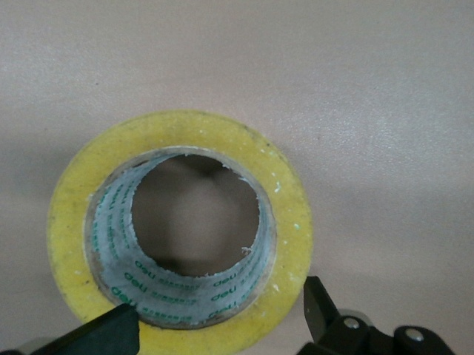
Question: whats the distance to the tape @ x=218, y=313 from the gripper fingers
Answer: About 3.4 centimeters from the tape @ x=218, y=313.

